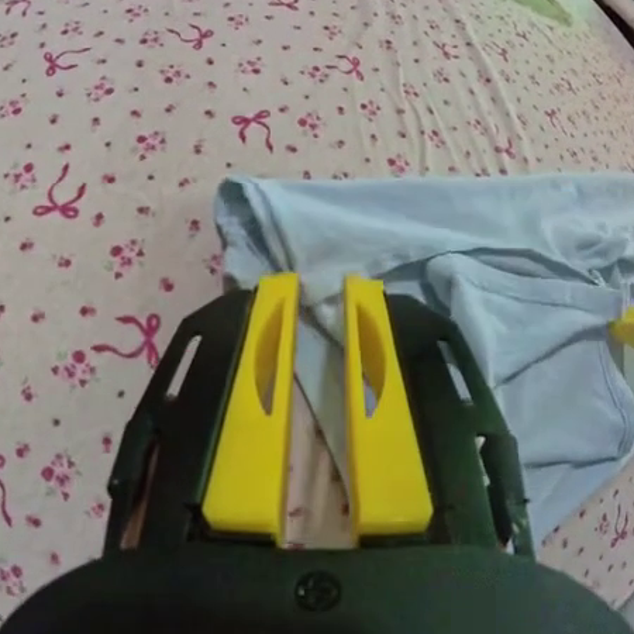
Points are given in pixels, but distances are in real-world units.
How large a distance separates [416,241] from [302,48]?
0.512 ft

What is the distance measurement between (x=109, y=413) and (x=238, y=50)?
222mm

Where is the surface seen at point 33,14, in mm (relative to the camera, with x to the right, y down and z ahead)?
(-194, -198, 175)

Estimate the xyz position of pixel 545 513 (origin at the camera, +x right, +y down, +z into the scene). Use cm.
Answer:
(13.3, 11.8, 19.6)

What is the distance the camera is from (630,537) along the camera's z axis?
0.729ft

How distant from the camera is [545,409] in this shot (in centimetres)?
20.6

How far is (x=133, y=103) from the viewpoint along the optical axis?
0.184m

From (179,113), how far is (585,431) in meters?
0.305

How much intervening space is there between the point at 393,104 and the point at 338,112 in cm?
4.5

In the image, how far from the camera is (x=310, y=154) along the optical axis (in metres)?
0.210

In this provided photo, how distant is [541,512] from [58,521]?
245 millimetres

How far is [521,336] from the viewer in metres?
0.208

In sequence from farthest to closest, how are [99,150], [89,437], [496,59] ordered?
[496,59], [99,150], [89,437]

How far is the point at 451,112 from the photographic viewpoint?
25.8 centimetres

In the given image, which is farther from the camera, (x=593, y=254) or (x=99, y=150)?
(x=593, y=254)

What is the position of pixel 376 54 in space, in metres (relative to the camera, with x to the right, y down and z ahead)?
(0.045, -0.193, 0.252)

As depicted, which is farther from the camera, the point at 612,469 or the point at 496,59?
the point at 496,59

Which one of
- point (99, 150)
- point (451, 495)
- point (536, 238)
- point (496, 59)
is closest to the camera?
point (451, 495)

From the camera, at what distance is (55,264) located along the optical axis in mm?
156

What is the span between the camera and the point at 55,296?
153 mm

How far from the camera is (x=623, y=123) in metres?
0.374

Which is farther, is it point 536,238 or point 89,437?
point 536,238

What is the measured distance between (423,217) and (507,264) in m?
0.059
